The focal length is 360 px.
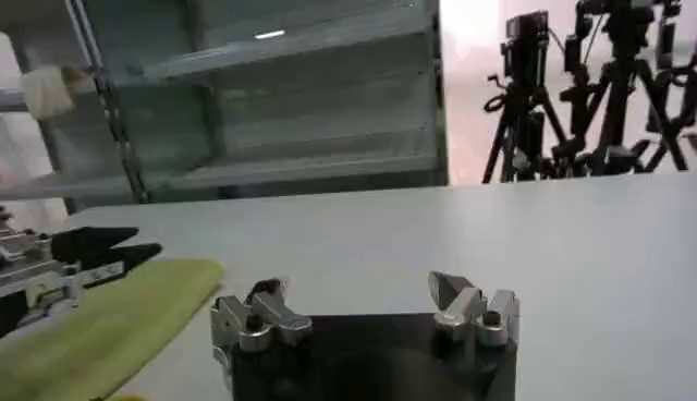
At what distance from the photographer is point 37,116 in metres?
1.261

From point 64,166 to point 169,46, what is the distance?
3.270 ft

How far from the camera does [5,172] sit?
2.143 meters

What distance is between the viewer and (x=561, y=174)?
3.424 feet

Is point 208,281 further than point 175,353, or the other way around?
point 208,281

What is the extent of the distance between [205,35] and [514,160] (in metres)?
1.249

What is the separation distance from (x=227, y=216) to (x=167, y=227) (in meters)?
0.100

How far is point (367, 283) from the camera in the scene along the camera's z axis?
0.355 meters

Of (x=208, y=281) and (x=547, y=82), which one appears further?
(x=547, y=82)

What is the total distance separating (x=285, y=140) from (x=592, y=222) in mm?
1243

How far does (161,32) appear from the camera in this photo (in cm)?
124.3

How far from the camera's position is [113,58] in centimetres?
106.5

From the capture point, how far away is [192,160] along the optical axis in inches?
54.02

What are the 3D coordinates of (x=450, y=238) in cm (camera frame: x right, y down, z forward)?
(11.3, 3.5, 41.9)

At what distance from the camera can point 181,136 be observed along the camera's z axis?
1328 mm

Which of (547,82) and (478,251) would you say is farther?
(547,82)

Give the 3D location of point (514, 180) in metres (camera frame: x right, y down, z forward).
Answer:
(0.468, -0.079, 1.040)
